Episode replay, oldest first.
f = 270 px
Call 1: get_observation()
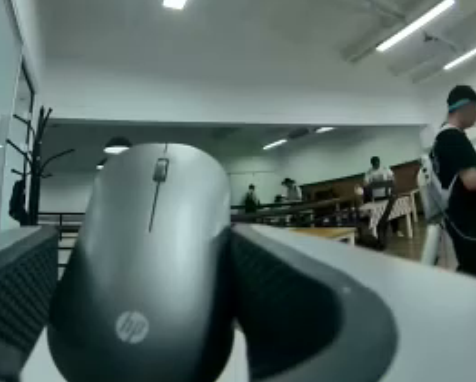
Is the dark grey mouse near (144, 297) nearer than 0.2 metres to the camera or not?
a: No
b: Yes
b
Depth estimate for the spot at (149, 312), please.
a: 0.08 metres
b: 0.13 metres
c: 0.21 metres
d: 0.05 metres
a
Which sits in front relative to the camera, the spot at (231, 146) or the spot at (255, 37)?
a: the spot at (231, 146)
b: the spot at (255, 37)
b
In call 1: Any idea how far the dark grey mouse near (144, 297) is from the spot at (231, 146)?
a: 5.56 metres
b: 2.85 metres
a
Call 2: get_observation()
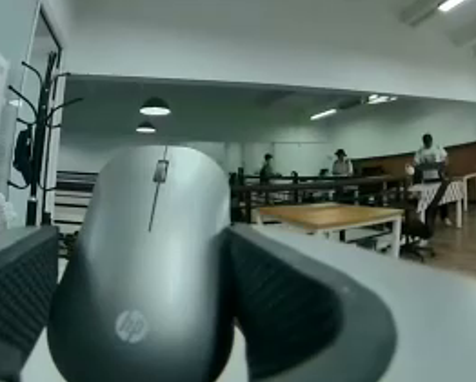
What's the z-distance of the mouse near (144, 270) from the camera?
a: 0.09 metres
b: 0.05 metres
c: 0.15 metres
a
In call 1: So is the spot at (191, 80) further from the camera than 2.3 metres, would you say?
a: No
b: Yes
b
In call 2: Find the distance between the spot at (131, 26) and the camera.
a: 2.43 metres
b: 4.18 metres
a
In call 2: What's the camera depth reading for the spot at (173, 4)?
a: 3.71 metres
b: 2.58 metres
b
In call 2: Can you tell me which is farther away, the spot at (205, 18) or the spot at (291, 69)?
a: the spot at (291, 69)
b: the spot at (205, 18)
a
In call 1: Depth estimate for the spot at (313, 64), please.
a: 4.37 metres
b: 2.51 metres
a
